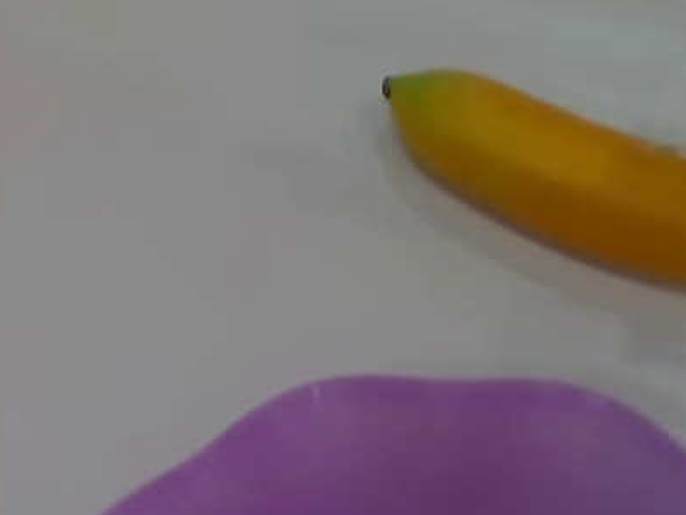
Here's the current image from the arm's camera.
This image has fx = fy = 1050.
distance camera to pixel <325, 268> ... 37.0 cm
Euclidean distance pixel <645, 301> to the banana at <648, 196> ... 3.4 cm
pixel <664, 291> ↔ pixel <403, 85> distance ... 11.7 cm
